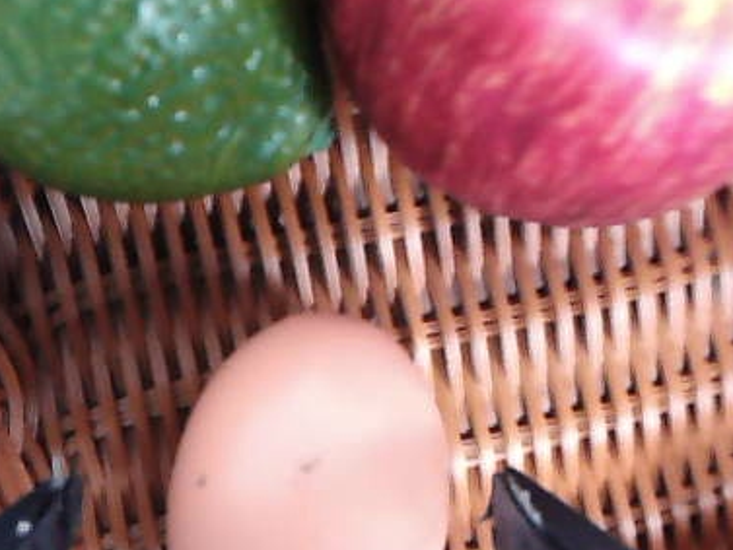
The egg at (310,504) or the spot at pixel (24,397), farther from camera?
The spot at pixel (24,397), I'd say.
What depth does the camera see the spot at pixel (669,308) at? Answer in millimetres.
Roughly 165 millimetres from the viewpoint.
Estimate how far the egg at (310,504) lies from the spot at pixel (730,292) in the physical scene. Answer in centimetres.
Close to 9.0 centimetres.
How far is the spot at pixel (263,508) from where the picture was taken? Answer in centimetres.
Roughly 12.1 centimetres from the viewpoint.
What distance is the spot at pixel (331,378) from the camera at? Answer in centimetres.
The camera is 12.6 centimetres from the spot at pixel (331,378).
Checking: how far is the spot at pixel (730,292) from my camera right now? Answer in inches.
It's roughly 6.5 inches from the lens.
